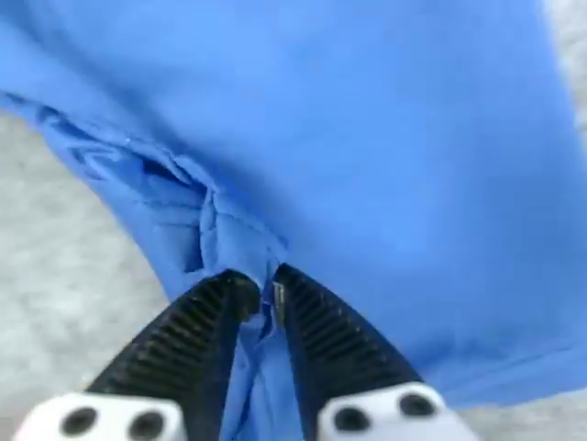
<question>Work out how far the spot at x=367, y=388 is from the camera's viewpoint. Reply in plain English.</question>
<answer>Estimated at 83 millimeters.</answer>
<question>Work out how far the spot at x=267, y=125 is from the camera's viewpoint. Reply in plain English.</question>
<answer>Estimated at 122 millimeters.</answer>
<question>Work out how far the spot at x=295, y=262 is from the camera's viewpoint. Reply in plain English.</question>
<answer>Estimated at 143 millimeters.</answer>
